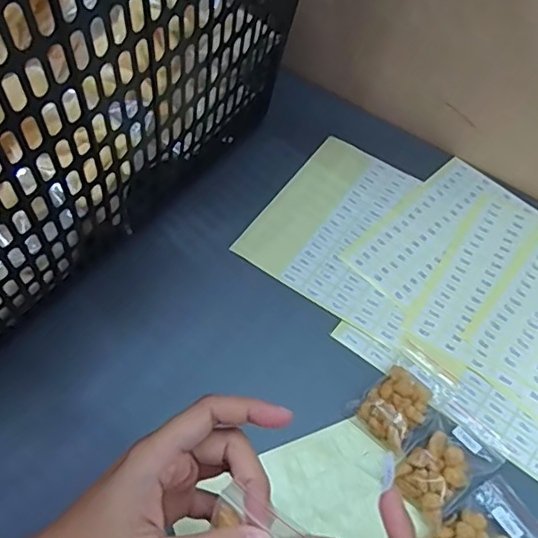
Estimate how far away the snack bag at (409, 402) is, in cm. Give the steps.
Opposite edges: (432, 365), (375, 441)
Real span ≈ 6.8 cm
Span in the image = sqrt((432 - 375)^2 + (441 - 365)^2) = 95 px
Focal length ≈ 540 px
Distance from the camera = focal length * real span / span in the image = 540 * 6.8 / 95 = 38.7 cm
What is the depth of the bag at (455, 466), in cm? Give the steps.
Opposite edges: (501, 458), (423, 537)
Real span ≈ 7.5 cm
Span in the image = sqrt((501 - 423)^2 + (537 - 458)^2) = 111 px
Distance from the camera = focal length * real span / span in the image = 540 * 7.5 / 111 = 36.5 cm
